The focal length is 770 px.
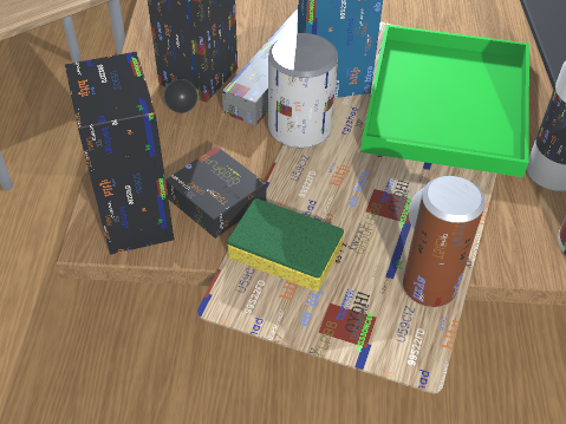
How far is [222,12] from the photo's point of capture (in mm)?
887

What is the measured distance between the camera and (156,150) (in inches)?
27.41

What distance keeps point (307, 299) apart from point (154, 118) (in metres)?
0.228

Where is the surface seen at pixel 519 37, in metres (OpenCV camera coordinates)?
(0.313, -0.232, 1.031)

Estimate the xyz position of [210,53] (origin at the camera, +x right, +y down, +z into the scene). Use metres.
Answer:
(-0.084, -0.184, 0.899)

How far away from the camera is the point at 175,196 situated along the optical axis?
0.810 meters

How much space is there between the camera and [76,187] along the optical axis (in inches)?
79.39

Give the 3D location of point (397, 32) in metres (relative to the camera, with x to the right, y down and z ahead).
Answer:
(0.148, -0.232, 1.003)

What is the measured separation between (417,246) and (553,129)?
224 millimetres

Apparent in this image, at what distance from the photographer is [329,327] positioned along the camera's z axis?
2.382ft

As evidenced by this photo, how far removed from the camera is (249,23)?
104.4cm

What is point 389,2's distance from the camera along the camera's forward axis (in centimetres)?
107.9

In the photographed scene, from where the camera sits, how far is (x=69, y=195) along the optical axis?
1.997 meters

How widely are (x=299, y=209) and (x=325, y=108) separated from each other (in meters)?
0.117

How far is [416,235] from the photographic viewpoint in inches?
27.13
